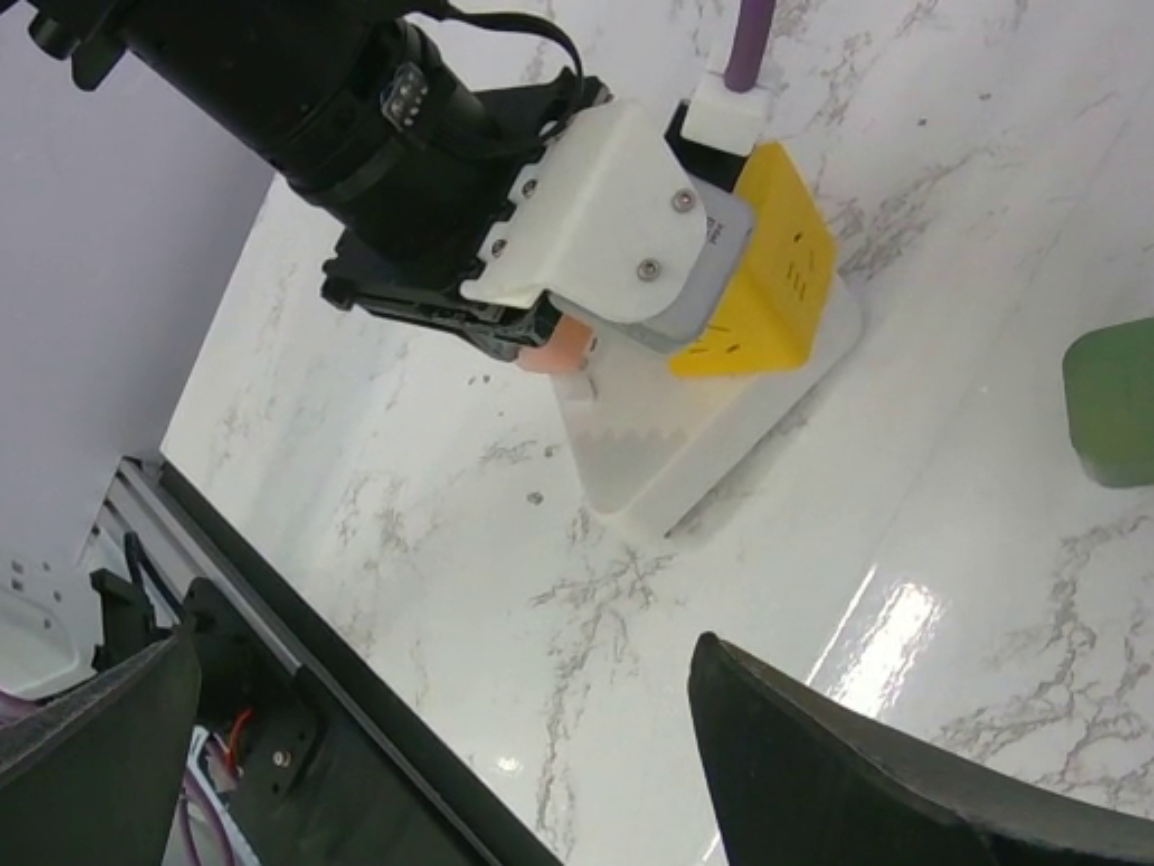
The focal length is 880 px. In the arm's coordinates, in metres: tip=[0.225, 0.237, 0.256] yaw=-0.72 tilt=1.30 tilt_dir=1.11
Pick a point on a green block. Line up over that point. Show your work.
Green block: pixel (1128, 403)
Spot straight below the gripper: (896, 749)
Error right in the image ≈ 0.093 m
Error up in the image ≈ 0.095 m
Image right, in the arm's axes = (cos(yaw), sin(yaw)) = (cos(-0.72), sin(-0.72)) = (0.752, -0.659)
Image up, in the arm's axes = (-sin(yaw), cos(yaw)) = (0.659, 0.752)
Move = error right × image right + error up × image up = 0.093 × (0.752, -0.659) + 0.095 × (0.659, 0.752) = (0.133, 0.010) m
Goal = tip + move = (0.225, 0.237) + (0.133, 0.010) = (0.358, 0.247) m
Distance to move = √(0.133² + 0.010²) = 0.133 m
Already lined up (within 0.02 m)? 0.133 ≥ 0.02, so no
